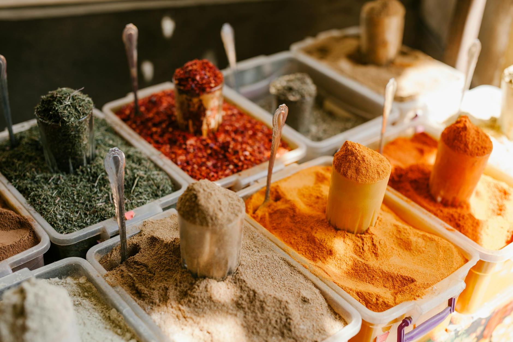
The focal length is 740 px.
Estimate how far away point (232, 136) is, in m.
1.10
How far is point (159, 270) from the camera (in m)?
0.83
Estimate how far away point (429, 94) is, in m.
1.23
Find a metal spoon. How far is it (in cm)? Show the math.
Location: (118, 191)
Opposite edges: (114, 147), (124, 260)
Apparent size = √((124 − 114)² + (260 − 147)²) = 113 px
Physical size ≈ 12.5 cm
Distance from the camera = focal length × physical size ÷ apparent size = 740 × 12.5 ÷ 113 = 81.9 cm
